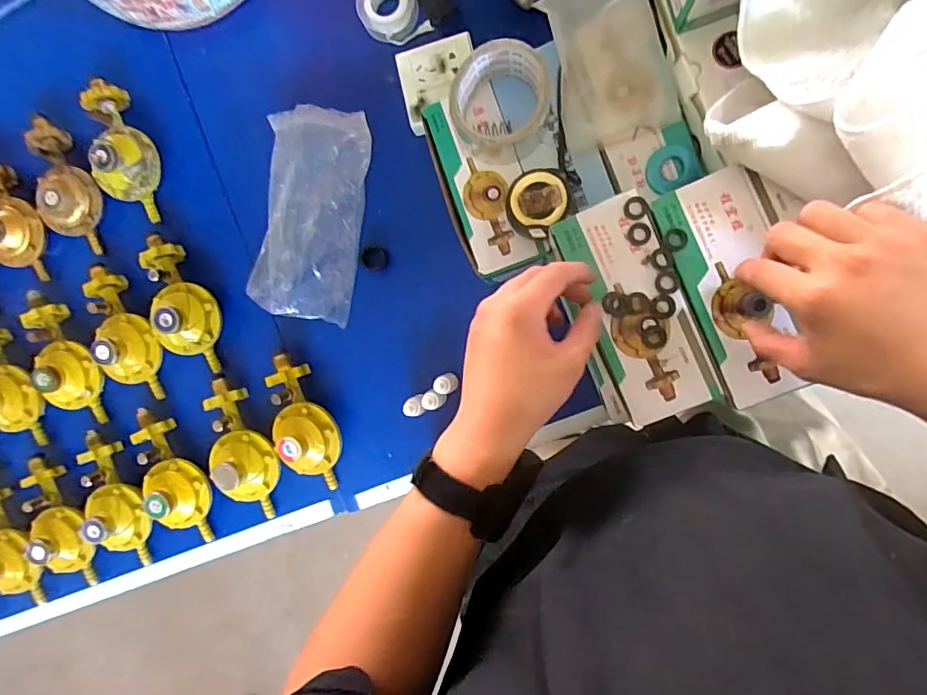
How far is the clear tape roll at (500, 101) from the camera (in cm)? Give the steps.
Opposite edges: (500, 39), (500, 164)
Actual span ≈ 11.5 cm
Span in the image = 164 − 39 = 125 px
Focal length ≈ 510 px
Depth = focal length × actual span ÷ span in the image = 510 × 11.5 ÷ 125 = 46.9 cm
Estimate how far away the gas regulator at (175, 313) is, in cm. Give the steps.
Opposite edges: (149, 235), (221, 373)
Actual span ≈ 18.2 cm
Span in the image = √((221 − 149)² + (373 − 235)²) = 156 px
Depth = focal length × actual span ÷ span in the image = 510 × 18.2 ÷ 156 = 59.5 cm
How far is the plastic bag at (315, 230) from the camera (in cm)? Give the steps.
Opposite edges: (323, 108), (297, 318)
Actual span ≈ 24.4 cm
Span in the image = √((323 − 297)² + (318 − 108)²) = 212 px
Depth = focal length × actual span ÷ span in the image = 510 × 24.4 ÷ 212 = 58.7 cm
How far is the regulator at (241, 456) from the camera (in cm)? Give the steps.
Opposite edges: (224, 378), (235, 502)
Actual span ≈ 14.3 cm
Span in the image = √((235 − 224)² + (502 − 378)²) = 124 px
Depth = focal length × actual span ÷ span in the image = 510 × 14.3 ÷ 124 = 58.8 cm
